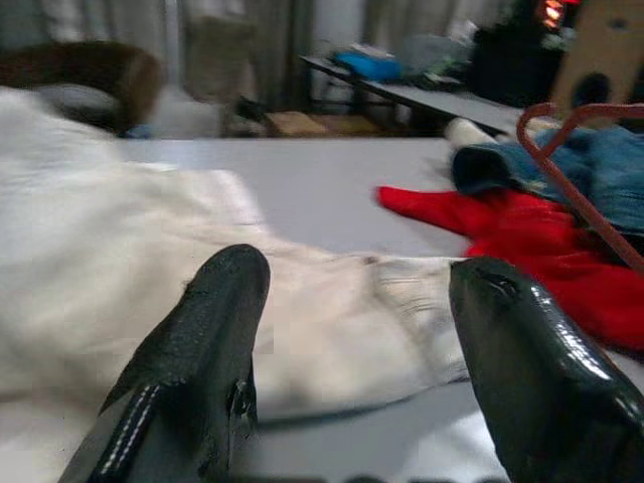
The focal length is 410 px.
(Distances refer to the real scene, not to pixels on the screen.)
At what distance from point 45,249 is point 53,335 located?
41 mm

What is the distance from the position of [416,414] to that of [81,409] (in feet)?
0.541

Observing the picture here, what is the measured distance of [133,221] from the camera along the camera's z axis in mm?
201

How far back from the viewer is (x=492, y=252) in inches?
15.11

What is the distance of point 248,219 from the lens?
1.272 feet

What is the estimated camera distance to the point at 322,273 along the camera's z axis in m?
0.289

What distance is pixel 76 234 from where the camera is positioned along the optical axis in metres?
0.180

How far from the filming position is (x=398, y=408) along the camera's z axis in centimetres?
23.0

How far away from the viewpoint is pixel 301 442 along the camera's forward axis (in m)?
0.204

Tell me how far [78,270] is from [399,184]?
45.2 cm

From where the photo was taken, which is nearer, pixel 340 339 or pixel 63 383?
pixel 63 383

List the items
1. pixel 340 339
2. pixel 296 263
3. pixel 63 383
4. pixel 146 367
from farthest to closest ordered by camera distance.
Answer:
pixel 296 263 > pixel 340 339 > pixel 63 383 > pixel 146 367

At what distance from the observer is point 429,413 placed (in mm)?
229

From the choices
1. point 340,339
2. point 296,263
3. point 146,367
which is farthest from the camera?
point 296,263

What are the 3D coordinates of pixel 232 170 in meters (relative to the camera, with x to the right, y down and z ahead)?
(-0.122, -0.096, 0.543)

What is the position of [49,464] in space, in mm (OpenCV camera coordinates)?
(-106, 86, 158)

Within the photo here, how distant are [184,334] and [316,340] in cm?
13.3

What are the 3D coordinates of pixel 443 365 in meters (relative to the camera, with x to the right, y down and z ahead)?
(0.062, 0.064, 0.212)

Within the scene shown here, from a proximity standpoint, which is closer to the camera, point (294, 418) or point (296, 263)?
point (294, 418)

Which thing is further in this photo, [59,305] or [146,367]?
[59,305]

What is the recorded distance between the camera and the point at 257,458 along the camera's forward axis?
0.194m

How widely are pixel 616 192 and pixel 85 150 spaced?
1.177 ft
